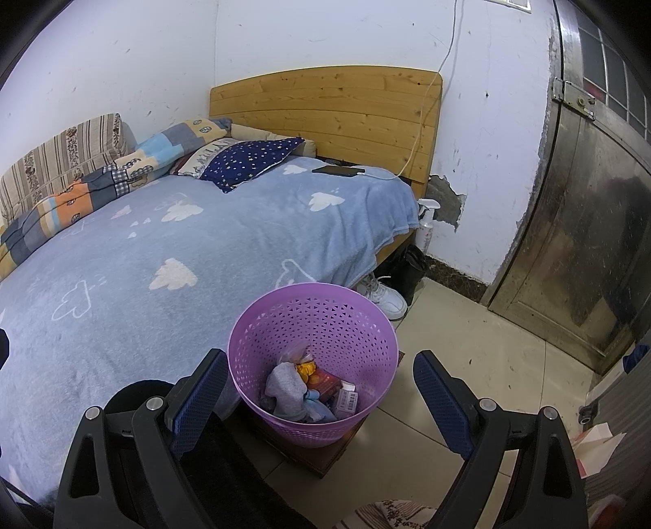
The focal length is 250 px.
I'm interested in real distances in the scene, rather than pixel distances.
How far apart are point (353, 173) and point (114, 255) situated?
666mm

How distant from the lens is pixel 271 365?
403mm

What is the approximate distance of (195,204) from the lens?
0.62 m

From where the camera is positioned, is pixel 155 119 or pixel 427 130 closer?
pixel 427 130

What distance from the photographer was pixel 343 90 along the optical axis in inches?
27.56

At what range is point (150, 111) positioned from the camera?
2.949 feet

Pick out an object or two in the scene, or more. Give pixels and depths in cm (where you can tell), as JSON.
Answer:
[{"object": "purple perforated trash basket", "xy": [313, 326], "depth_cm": 41.8}, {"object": "cable", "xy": [381, 177]}, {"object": "spray bottle", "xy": [427, 224], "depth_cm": 78.0}, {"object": "metal door", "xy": [586, 227]}]

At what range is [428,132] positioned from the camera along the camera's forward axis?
2.035 ft

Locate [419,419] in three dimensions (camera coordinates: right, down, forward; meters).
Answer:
(0.251, 0.354, 0.529)

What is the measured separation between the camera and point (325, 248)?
1.586ft

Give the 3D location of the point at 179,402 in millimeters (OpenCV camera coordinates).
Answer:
(-48, 41, 68)

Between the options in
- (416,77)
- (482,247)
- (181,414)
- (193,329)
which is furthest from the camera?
(482,247)

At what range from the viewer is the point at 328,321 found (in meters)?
0.41

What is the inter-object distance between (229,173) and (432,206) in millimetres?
675

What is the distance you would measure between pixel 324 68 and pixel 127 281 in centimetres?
93.8

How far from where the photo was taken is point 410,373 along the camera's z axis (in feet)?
2.09

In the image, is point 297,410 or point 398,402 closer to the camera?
point 297,410

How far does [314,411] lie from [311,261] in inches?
10.36
